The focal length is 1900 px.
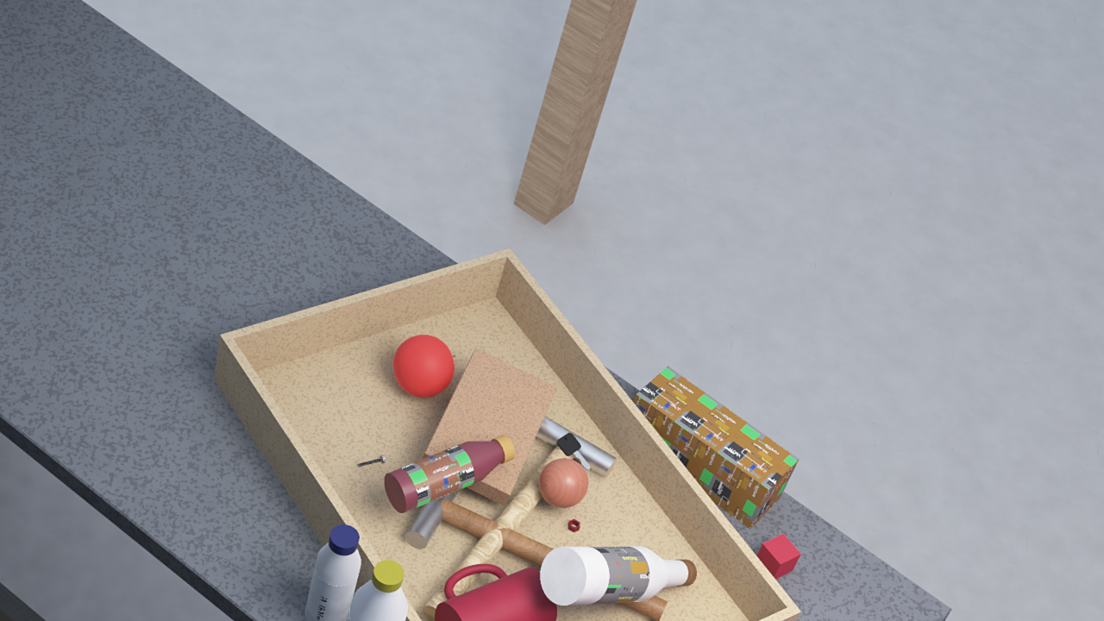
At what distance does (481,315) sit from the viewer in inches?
93.84

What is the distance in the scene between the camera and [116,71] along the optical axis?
8.385 ft

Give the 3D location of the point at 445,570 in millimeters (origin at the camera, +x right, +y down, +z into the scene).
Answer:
(-117, 286, 2095)

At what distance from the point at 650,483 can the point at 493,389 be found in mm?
215

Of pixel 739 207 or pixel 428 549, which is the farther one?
pixel 739 207

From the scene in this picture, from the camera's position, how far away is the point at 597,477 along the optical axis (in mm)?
2239

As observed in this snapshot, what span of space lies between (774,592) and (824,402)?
172.1 cm

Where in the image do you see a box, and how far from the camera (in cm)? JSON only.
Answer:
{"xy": [717, 447], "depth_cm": 221.5}

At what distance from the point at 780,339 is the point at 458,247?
2.238 ft

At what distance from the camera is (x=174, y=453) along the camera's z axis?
2.128 m

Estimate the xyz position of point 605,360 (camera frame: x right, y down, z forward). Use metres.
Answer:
(0.104, 0.097, 3.721)

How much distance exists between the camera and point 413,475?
206.1 cm

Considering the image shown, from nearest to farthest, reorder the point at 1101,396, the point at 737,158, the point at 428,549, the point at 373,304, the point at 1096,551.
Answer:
the point at 428,549, the point at 373,304, the point at 1096,551, the point at 1101,396, the point at 737,158

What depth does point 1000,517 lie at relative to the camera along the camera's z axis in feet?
12.019

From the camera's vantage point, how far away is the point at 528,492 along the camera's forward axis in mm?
2165

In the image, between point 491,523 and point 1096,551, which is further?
point 1096,551

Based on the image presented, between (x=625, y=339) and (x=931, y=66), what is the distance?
1367 millimetres

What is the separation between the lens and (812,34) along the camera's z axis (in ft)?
15.292
